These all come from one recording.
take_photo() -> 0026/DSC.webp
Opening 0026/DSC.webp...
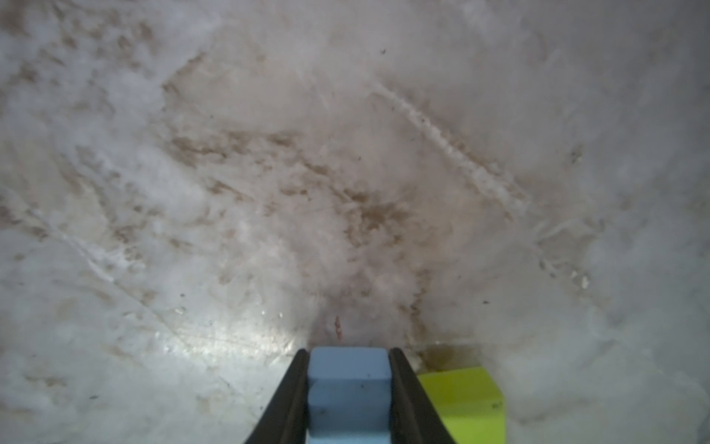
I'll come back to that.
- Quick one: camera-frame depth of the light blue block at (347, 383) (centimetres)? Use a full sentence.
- The depth of the light blue block at (347, 383) is 8.1 centimeters.
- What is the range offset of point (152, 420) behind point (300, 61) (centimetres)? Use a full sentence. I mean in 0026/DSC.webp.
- Subtracting the depth of point (300, 61) from that of point (152, 420) gives 2.3 centimeters.
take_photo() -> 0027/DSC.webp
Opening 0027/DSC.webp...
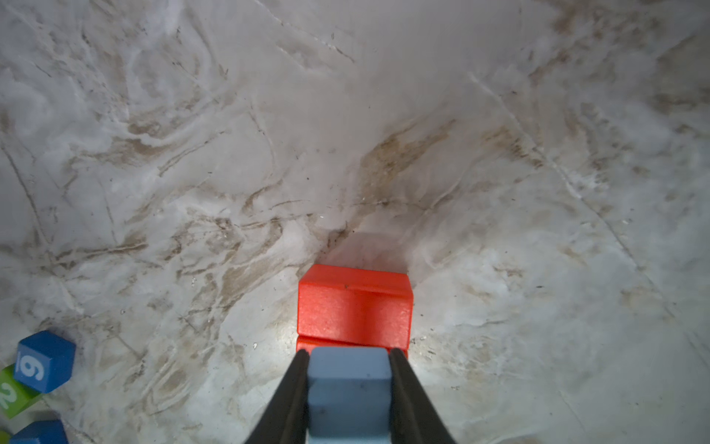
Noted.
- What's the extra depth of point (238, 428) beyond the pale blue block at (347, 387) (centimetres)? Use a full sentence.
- Taking the pale blue block at (347, 387) as the reference, point (238, 428) is farther away by 10.1 centimeters.
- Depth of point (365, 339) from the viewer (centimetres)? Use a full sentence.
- The depth of point (365, 339) is 12.8 centimeters.
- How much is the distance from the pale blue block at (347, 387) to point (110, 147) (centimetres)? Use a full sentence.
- The direct distance between the pale blue block at (347, 387) and point (110, 147) works out to 20.6 centimeters.
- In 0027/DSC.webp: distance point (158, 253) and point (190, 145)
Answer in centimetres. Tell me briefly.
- Straight-line distance, point (158, 253) to point (190, 145): 7.4 centimeters.
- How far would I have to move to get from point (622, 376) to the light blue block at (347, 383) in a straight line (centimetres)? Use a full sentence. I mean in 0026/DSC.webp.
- The distance of point (622, 376) from the light blue block at (347, 383) is about 12.0 centimeters.
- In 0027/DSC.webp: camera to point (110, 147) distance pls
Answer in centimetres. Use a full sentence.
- Along the camera's viewing axis, point (110, 147) is 16.6 centimeters out.
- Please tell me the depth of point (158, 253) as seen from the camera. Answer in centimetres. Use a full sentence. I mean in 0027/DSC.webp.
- From the lens, point (158, 253) is about 17.2 centimeters away.
